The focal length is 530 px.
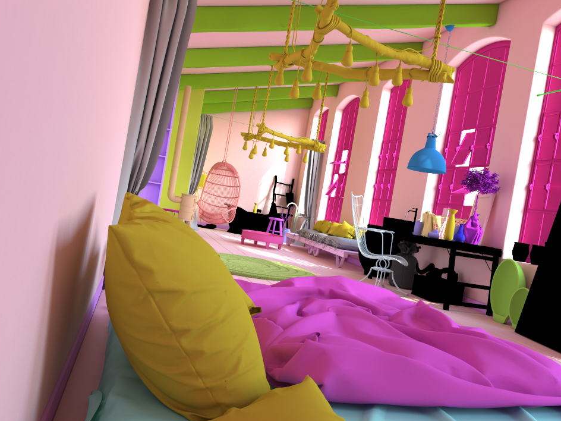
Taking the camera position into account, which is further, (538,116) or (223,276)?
(538,116)

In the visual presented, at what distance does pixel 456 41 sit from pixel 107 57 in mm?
7478

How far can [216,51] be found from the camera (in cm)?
835

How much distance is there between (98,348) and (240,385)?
143 cm

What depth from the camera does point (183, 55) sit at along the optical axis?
4.59m

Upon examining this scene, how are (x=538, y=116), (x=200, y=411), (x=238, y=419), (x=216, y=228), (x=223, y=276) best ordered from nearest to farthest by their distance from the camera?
(x=238, y=419), (x=200, y=411), (x=223, y=276), (x=538, y=116), (x=216, y=228)

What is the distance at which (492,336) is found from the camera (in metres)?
2.54

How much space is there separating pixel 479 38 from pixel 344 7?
87.9 inches

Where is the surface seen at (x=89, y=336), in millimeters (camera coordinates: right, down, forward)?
(-1049, 690, 2879)

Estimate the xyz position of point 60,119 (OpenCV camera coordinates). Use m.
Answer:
(-0.46, -0.19, 1.10)

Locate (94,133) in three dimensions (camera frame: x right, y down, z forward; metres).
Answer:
(-0.64, -0.27, 1.82)

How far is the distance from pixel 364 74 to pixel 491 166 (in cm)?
249

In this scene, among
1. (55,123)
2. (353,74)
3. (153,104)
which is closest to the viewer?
(55,123)

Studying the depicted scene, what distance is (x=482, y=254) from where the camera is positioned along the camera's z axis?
660 cm

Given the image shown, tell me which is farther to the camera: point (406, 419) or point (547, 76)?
point (547, 76)

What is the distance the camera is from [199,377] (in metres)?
1.50

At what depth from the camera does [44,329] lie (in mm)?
1372

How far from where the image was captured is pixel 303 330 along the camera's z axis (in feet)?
7.26

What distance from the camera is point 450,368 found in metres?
2.04

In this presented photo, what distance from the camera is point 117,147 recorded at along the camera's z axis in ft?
11.0

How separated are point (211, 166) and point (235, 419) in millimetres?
13500

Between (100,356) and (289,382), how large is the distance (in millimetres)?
1199
